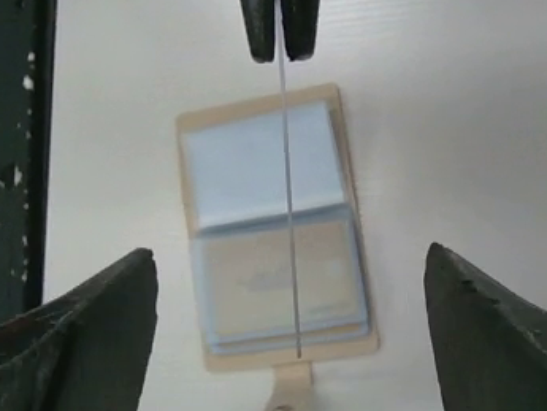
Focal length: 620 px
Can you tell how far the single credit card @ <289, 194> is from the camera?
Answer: 36.4 centimetres
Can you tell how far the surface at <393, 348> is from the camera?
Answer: 34.9 centimetres
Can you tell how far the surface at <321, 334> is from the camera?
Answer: 35.4 centimetres
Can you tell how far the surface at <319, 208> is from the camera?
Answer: 36.0 centimetres
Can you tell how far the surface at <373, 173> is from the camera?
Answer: 36.2 centimetres
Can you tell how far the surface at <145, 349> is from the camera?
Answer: 14.3 centimetres
